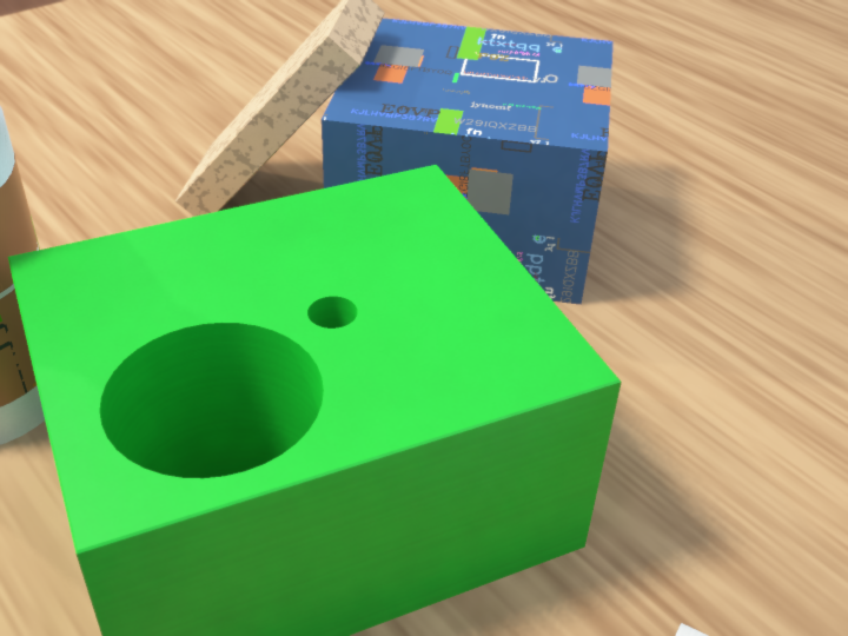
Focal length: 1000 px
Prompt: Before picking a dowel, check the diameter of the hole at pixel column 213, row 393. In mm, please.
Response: 53

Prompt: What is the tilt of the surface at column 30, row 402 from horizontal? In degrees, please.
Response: 90

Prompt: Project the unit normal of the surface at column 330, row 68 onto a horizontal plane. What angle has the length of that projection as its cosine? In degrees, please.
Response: 0

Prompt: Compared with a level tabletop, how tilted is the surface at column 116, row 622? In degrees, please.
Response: 90

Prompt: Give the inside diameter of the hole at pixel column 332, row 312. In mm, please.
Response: 13

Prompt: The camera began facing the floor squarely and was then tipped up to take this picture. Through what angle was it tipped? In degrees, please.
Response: 50

